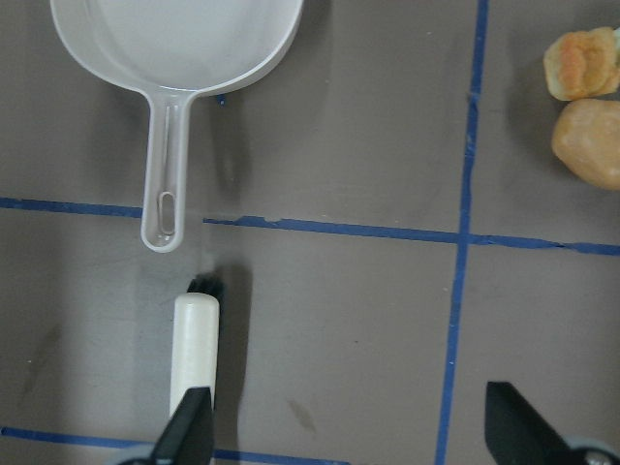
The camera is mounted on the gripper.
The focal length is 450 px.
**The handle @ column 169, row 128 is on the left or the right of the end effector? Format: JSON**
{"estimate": "left"}

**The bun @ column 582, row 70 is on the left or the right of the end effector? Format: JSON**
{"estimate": "right"}

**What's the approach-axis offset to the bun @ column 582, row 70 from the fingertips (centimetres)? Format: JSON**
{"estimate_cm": 23.7}

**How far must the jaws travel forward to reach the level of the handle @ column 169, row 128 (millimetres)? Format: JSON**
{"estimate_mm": 221}

